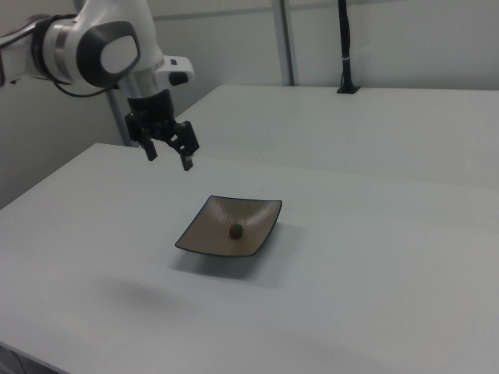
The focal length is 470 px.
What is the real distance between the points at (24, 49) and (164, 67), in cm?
21.0
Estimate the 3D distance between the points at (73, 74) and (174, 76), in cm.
17.3
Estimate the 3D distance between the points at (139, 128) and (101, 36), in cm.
28.2
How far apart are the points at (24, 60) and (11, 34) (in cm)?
4.2
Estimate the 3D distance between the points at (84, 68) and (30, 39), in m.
0.11
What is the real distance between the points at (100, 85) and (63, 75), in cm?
5.5
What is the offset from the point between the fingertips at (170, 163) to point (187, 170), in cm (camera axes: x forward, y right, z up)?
-3.0, 3.8, -1.5
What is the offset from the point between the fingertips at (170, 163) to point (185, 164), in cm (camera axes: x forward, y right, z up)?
-4.0, 3.5, -0.3
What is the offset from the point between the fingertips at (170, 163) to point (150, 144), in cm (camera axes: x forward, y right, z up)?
0.2, -4.0, 3.7
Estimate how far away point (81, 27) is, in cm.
66.8
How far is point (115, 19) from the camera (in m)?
0.69
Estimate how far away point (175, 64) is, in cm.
80.5
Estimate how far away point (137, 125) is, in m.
0.92
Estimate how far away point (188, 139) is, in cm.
85.2
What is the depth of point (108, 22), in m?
0.69
